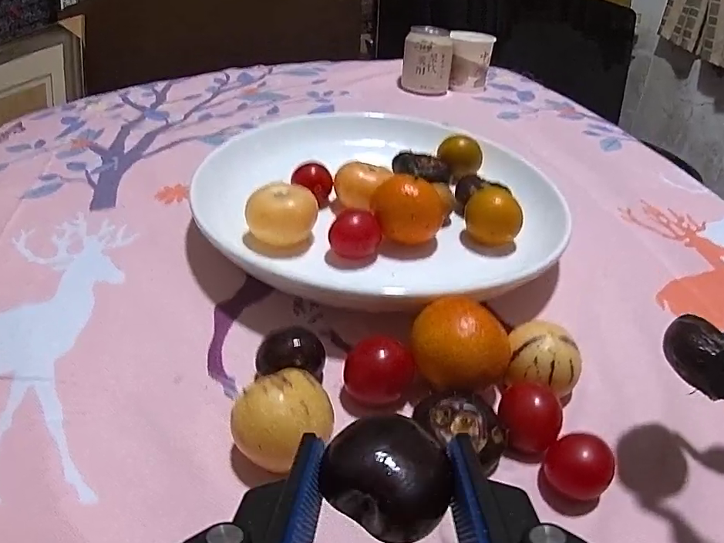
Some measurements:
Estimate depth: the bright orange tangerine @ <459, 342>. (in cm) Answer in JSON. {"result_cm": 19.8}
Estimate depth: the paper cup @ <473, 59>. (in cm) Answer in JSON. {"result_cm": 57.0}
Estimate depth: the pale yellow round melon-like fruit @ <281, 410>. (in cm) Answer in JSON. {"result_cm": 16.8}
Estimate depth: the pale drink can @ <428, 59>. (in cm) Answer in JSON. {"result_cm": 54.5}
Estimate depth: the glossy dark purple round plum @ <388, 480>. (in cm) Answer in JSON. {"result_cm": 10.3}
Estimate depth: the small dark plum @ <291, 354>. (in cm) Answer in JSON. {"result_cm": 20.6}
